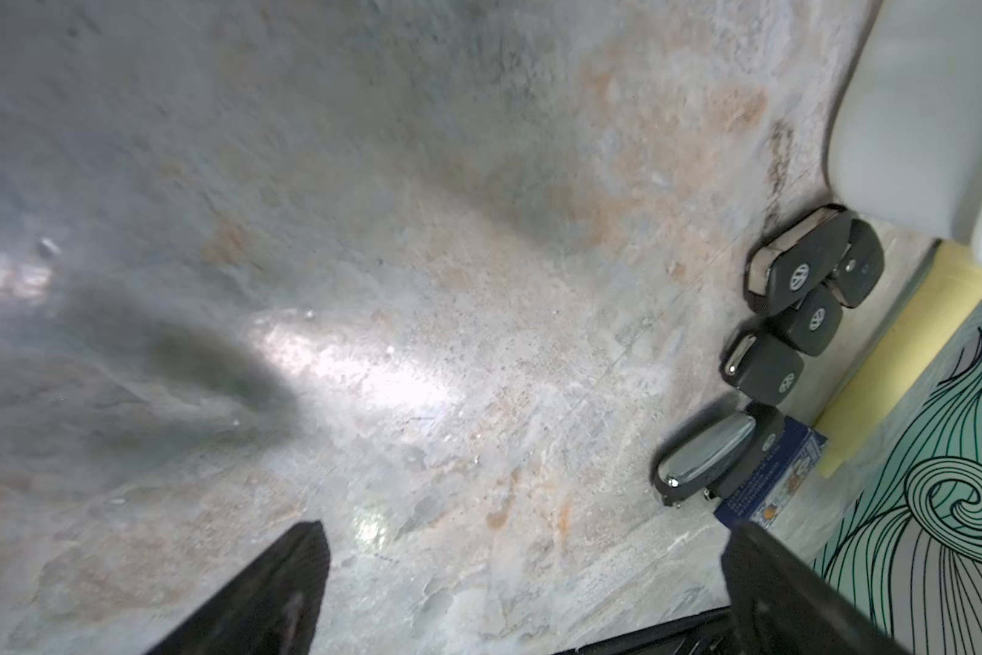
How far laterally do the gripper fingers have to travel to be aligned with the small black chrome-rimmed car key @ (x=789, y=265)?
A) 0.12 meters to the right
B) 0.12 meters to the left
A) 0.12 meters to the right
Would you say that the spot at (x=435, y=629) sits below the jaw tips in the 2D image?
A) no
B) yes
B) yes
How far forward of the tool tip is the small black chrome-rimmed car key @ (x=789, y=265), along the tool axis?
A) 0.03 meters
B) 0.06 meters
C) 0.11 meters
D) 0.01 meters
C) 0.11 meters
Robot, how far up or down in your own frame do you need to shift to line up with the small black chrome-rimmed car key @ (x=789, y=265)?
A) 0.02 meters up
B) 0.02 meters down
A) 0.02 meters up
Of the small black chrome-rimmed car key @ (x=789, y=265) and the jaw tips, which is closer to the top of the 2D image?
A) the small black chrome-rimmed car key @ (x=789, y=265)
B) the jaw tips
A) the small black chrome-rimmed car key @ (x=789, y=265)
